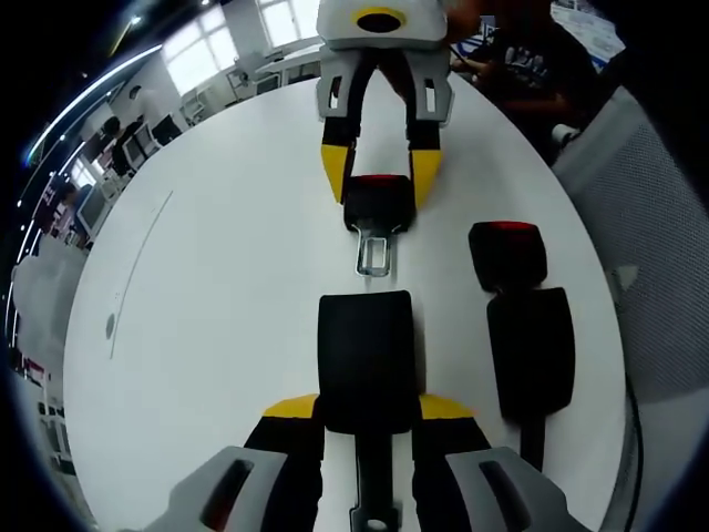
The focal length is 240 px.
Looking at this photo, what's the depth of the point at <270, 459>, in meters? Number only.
0.052

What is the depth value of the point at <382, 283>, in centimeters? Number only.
16.0

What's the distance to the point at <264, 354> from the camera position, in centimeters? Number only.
14.8

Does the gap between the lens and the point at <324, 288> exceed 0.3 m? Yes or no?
No.

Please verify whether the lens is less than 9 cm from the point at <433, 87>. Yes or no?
No.

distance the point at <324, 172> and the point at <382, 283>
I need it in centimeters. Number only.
13.9

